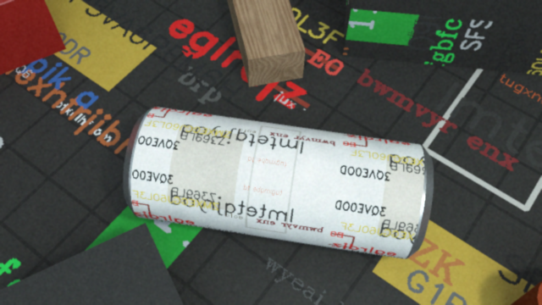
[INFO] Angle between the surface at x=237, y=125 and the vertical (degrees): 60
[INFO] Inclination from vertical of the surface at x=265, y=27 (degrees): 90
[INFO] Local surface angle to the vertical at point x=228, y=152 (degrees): 83
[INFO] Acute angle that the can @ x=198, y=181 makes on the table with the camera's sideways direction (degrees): 9
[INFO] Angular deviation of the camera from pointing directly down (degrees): 30
